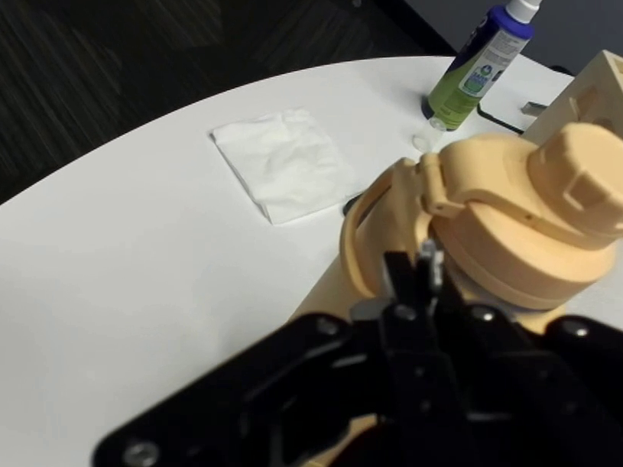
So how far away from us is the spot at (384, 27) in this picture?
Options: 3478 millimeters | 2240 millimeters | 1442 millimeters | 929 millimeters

2240 millimeters

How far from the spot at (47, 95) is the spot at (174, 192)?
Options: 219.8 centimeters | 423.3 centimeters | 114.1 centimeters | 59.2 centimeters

114.1 centimeters

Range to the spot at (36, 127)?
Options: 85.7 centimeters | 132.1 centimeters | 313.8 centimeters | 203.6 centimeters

132.1 centimeters

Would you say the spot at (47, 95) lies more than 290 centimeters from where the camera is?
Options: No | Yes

No

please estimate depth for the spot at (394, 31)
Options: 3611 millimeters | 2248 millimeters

2248 millimeters

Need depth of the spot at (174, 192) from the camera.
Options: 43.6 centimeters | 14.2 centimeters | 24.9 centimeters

43.6 centimeters

